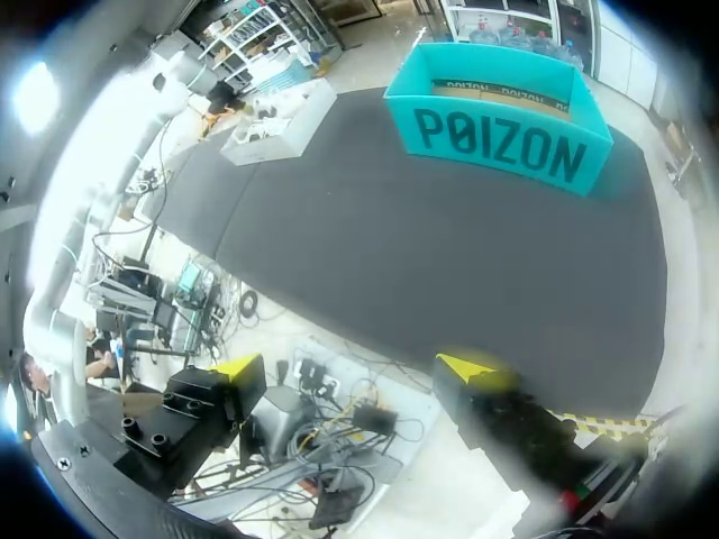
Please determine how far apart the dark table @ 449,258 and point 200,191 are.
~43.6 in
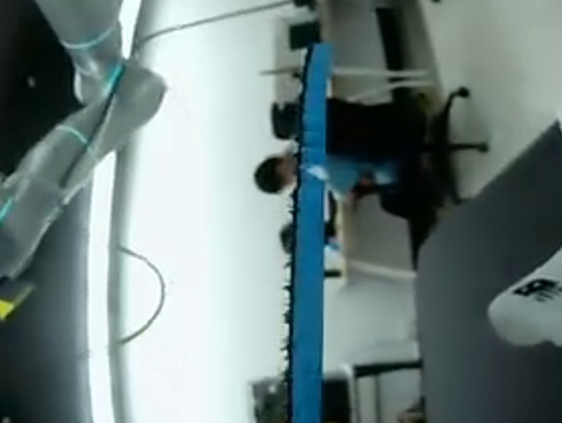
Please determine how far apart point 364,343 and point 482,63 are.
~82.1 in
